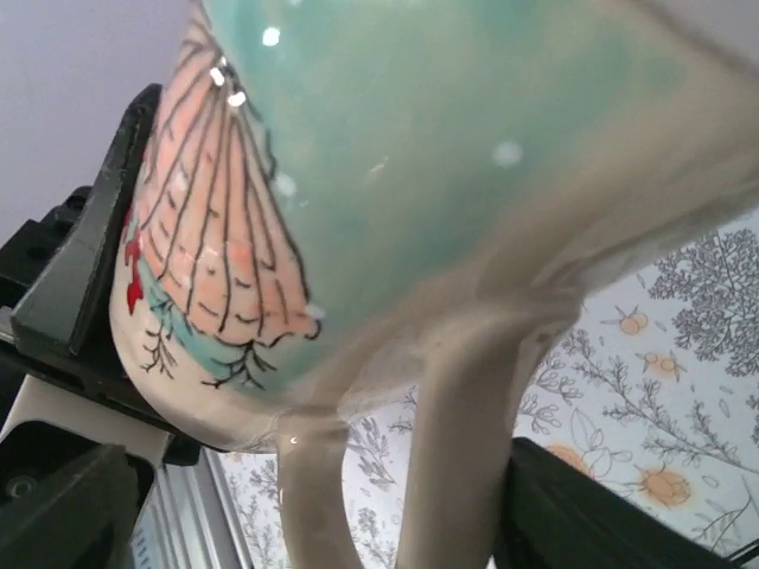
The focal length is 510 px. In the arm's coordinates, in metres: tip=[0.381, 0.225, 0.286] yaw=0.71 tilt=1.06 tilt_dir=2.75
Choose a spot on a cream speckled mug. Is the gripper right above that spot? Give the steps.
Cream speckled mug: pixel (427, 160)
Going straight down, the gripper lands at: (631, 513)
Error right in the image ≈ 0.044 m (measured in the arm's xy plane; from this camera angle, the point appears left of the landing spot)
Error up in the image ≈ 0.030 m
Image right, in the arm's axes = (cos(yaw), sin(yaw)) = (cos(0.71), sin(0.71)) = (0.758, 0.652)
Image up, in the arm's axes = (-sin(yaw), cos(yaw)) = (-0.652, 0.758)
Move = error right × image right + error up × image up = 0.044 × (0.758, 0.652) + 0.030 × (-0.652, 0.758) = (0.014, 0.051) m
New position = tip + move = (0.381, 0.225) + (0.014, 0.051) = (0.395, 0.276) m
Length of the move = √(0.014² + 0.051²) = 0.053 m
Lined up (within 0.02 m)? 0.053 ≥ 0.02, so no
